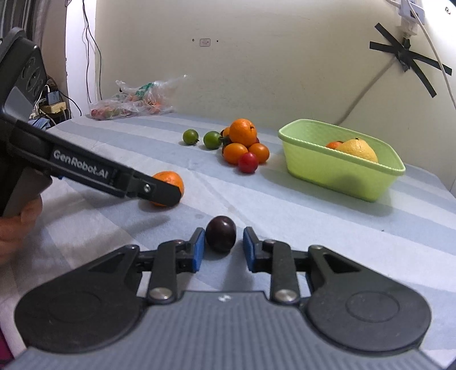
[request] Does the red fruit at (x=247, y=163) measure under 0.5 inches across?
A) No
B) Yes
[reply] A)
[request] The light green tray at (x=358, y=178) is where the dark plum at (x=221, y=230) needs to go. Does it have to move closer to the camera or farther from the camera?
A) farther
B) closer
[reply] A)
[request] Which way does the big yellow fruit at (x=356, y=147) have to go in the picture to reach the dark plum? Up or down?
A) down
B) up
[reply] A)
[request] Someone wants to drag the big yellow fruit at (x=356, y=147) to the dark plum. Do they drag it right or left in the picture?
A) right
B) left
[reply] B)
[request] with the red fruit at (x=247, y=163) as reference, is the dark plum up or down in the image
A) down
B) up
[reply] A)
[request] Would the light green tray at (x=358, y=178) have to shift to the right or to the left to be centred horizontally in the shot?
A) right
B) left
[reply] B)
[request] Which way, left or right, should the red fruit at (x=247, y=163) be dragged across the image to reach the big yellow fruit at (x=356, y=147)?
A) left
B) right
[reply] B)
